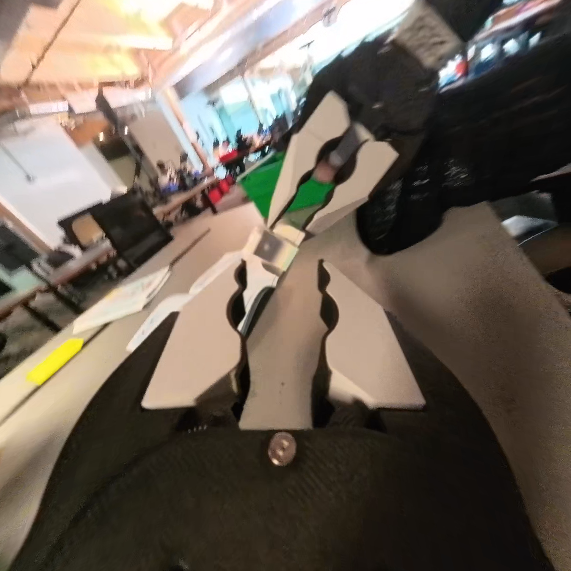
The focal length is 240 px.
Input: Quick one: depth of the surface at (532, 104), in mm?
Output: ~222 millimeters
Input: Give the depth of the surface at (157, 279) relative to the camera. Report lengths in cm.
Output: ~51.3 centimeters
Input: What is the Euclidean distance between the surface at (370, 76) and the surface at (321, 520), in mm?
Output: ~234 millimeters
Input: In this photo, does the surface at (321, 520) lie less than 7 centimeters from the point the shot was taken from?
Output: yes
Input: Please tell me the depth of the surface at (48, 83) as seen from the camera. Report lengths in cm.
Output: ~432.1 centimeters
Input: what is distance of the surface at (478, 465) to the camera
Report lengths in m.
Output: ~0.051 meters
